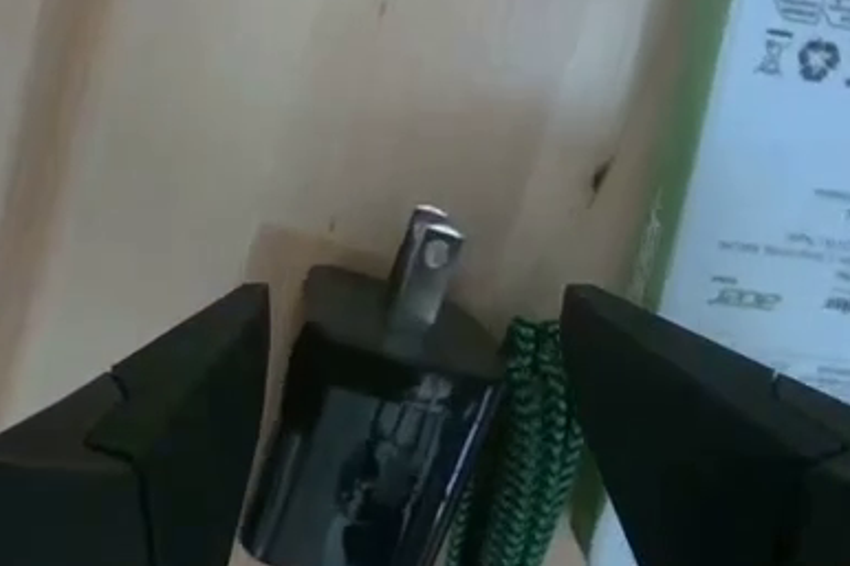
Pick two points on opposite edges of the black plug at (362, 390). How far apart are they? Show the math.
True size ≈ 3.1 cm
Edge pixels: (288, 371), (494, 425)
Size in the image = √((494 − 288)² + (425 − 371)²) = 213 px
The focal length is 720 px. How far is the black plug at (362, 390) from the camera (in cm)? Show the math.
Depth = focal length × true size ÷ size in the image = 720 × 3.1 ÷ 213 = 10.5 cm
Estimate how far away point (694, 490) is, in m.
0.074
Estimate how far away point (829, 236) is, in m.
0.119
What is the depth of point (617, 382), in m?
0.089
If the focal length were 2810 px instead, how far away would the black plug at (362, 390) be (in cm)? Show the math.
Depth = focal length × true size ÷ size in the image = 2810 × 3.1 ÷ 213 = 40.9 cm
